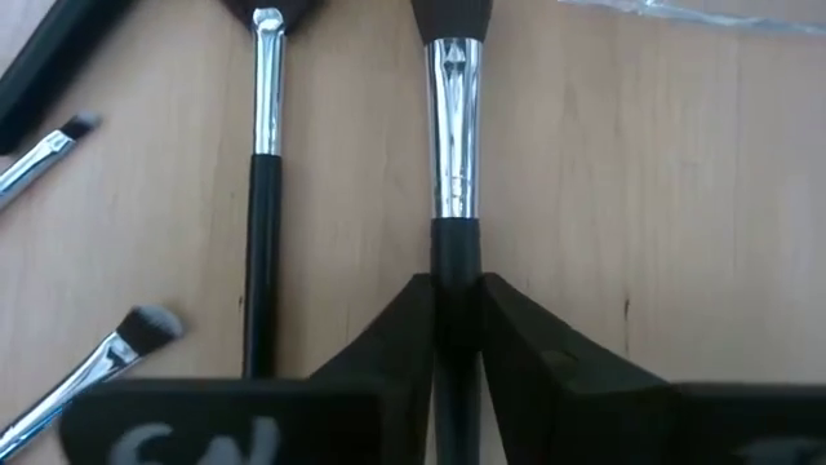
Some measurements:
<question>What's the move from fingertips to the thin makeup brush at (x=271, y=26), per gripper axis? (in mm) A rough figure will do.</question>
<answer>Left 47mm, then up 68mm, then forward 25mm</answer>
<question>In the gripper's own frame, what is the left/right and up/down move toward the small silver-ferruled brush at (x=150, y=327)? (in mm) A rough figure will do.</question>
<answer>Left 77mm, then down 4mm</answer>
